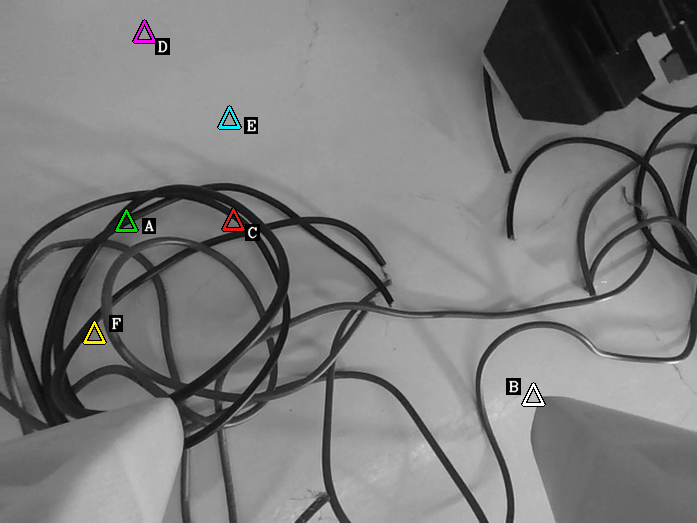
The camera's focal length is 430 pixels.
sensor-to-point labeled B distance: 21.0cm
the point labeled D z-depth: 18.8cm
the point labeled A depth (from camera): 17.3cm
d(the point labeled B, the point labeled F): 20.1cm
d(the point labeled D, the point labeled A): 8.6cm
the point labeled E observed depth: 19.2cm
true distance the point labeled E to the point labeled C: 4.9cm
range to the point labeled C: 18.1cm
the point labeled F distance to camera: 17.0cm
